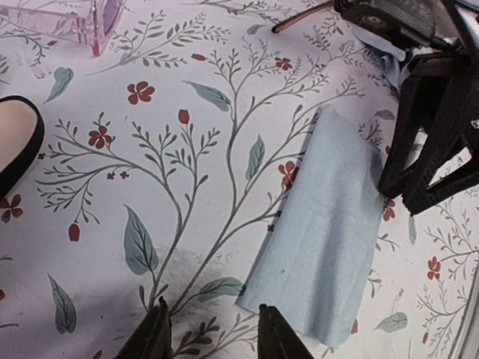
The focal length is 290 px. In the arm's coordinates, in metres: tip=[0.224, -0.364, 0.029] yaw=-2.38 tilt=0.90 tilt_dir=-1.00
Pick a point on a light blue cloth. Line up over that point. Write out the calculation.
Light blue cloth: at (311, 270)
Going straight down, the gripper lands at: (201, 314)
Error right in the picture ~ 0.057 m
Error up in the picture ~ 0.019 m
Picture right, in the arm's axes = (cos(yaw), sin(yaw)) = (cos(-2.38), sin(-2.38)) = (-0.724, -0.690)
Picture up, in the arm's axes = (-sin(yaw), cos(yaw)) = (0.690, -0.724)
Move = error right * picture right + error up * picture up = 0.057 * (-0.724, -0.690) + 0.019 * (0.690, -0.724) = (-0.028, -0.053) m
Target = tip + move = (0.224, -0.364) + (-0.028, -0.053) = (0.196, -0.417) m
Distance to move = sqrt((-0.028)**2 + (-0.053)**2) = 0.060 m
Lined up to begin with (within 0.02 m)? 0.060 >= 0.02, so no
